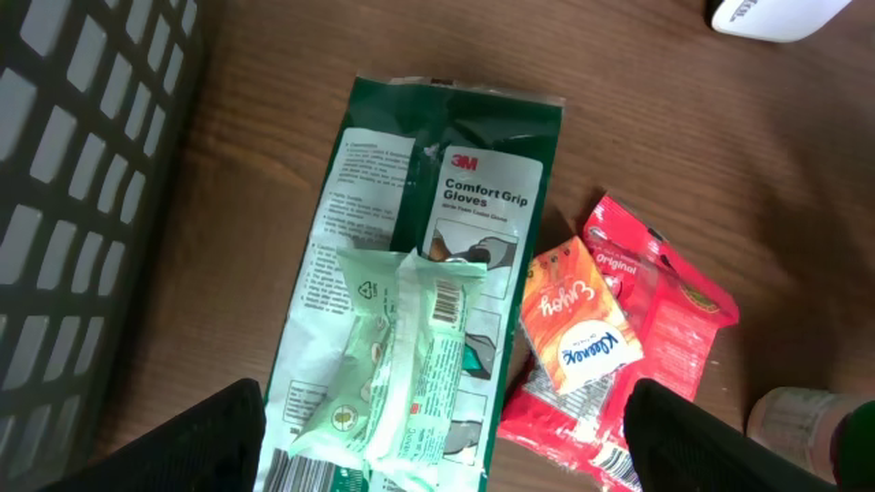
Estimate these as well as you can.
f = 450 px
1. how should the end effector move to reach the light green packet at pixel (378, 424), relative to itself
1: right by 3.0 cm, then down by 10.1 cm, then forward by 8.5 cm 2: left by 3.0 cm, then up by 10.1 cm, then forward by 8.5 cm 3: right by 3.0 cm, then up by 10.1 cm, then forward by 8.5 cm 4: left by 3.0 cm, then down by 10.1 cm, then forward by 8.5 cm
4
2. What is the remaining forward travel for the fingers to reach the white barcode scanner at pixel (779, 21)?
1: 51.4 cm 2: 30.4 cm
2
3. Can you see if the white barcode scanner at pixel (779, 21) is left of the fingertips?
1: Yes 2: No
2
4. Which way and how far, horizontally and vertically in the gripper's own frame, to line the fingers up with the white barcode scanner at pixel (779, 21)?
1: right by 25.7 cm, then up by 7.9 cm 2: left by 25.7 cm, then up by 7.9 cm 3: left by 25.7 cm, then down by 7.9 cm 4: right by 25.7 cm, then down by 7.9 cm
1
